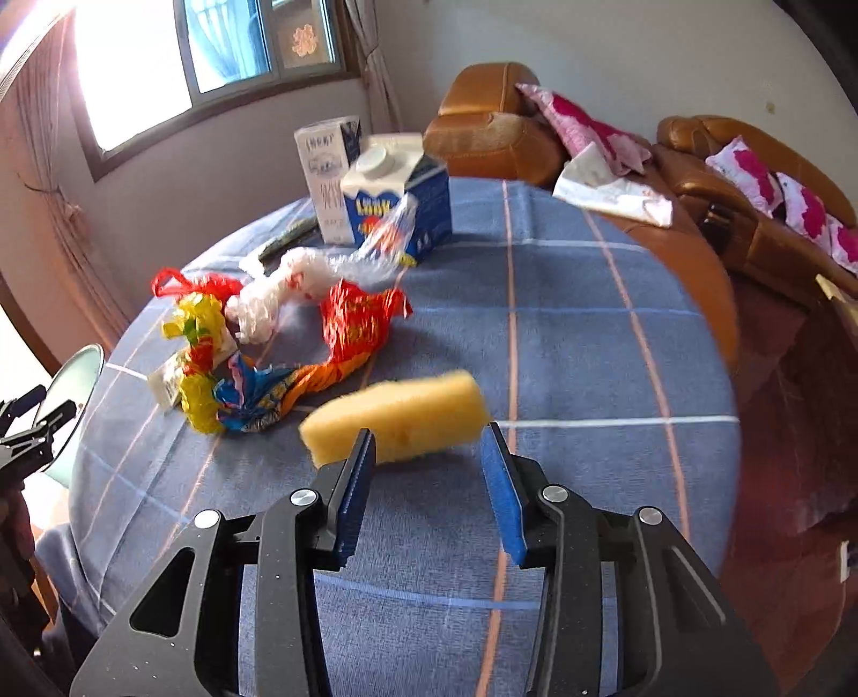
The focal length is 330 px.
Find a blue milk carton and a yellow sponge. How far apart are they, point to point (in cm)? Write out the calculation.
Blue milk carton: pixel (394, 165), depth ≈ 23.7 cm
Yellow sponge: pixel (427, 415), depth ≈ 14.1 cm
Gap across the image ≈ 17.9 cm
Depth gap = 23.7 − 14.1 = 9.6 cm
Straight-line distance = √(gap across the image² + depth gap²) = √(17.9² + 9.6²) = 20.3 cm
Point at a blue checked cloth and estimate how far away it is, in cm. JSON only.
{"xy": [597, 366], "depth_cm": 18.2}
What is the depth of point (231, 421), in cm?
17.5
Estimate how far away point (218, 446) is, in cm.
17.9
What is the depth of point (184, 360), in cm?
18.8
